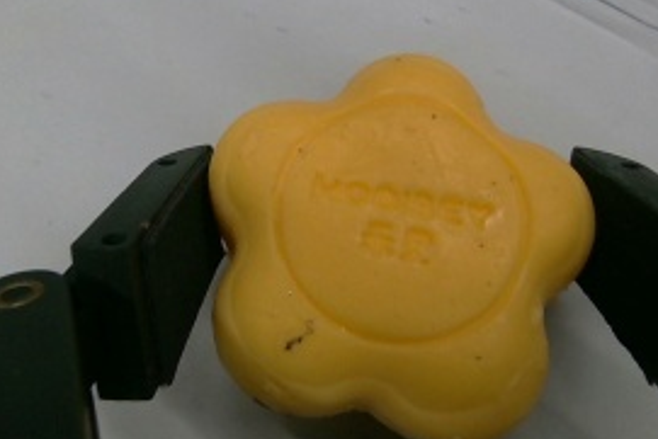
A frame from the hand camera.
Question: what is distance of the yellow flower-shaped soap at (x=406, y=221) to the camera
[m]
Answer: 0.067

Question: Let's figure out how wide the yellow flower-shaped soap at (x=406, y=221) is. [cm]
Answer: 5.0

